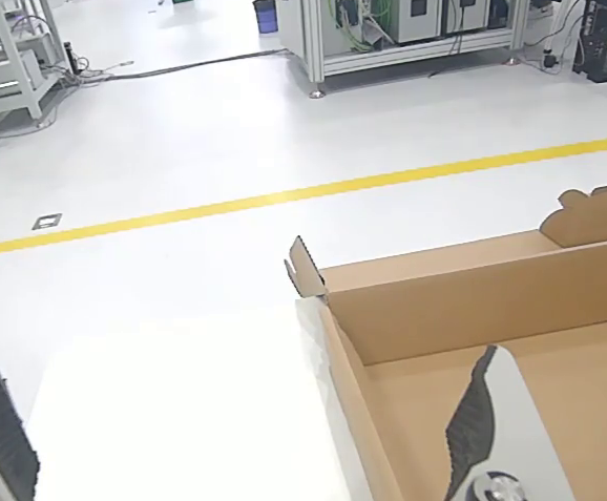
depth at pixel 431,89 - 292cm
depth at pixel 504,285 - 41cm
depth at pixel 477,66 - 313cm
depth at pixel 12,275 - 186cm
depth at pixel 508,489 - 8cm
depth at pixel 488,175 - 213cm
